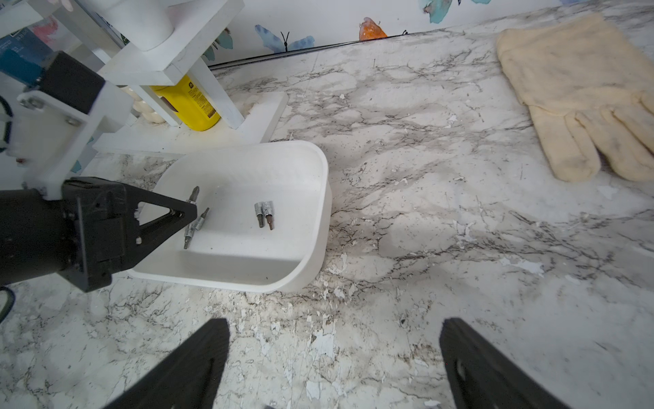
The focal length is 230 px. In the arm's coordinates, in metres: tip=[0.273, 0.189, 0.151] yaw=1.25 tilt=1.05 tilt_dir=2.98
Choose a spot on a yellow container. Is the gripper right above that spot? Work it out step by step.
Yellow container: at (187, 100)
Going straight down, the gripper lands at: (371, 347)
Error right in the image ≈ -0.252 m
Error up in the image ≈ 0.314 m
Image right, in the arm's axes = (cos(yaw), sin(yaw)) = (cos(1.25), sin(1.25)) = (0.315, 0.949)
Image up, in the arm's axes = (-sin(yaw), cos(yaw)) = (-0.949, 0.315)
Move = error right × image right + error up × image up = -0.252 × (0.315, 0.949) + 0.314 × (-0.949, 0.315) = (-0.377, -0.140) m
New position = tip + move = (0.273, 0.189) + (-0.377, -0.140) = (-0.104, 0.049) m
Length of the move = √((-0.377)² + (-0.140)²) = 0.402 m
Lined up (within 0.02 m)? 0.402 ≥ 0.02, so no
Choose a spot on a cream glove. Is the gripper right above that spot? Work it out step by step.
Cream glove: at (580, 75)
Going straight down, the gripper lands at: (371, 347)
Error right in the image ≈ 0.272 m
Error up in the image ≈ 0.257 m
Image right, in the arm's axes = (cos(yaw), sin(yaw)) = (cos(1.25), sin(1.25)) = (0.315, 0.949)
Image up, in the arm's axes = (-sin(yaw), cos(yaw)) = (-0.949, 0.315)
Move = error right × image right + error up × image up = 0.272 × (0.315, 0.949) + 0.257 × (-0.949, 0.315) = (-0.158, 0.339) m
New position = tip + move = (0.273, 0.189) + (-0.158, 0.339) = (0.115, 0.528) m
Length of the move = √((-0.158)² + 0.339²) = 0.374 m
Lined up (within 0.02 m)? 0.374 ≥ 0.02, so no
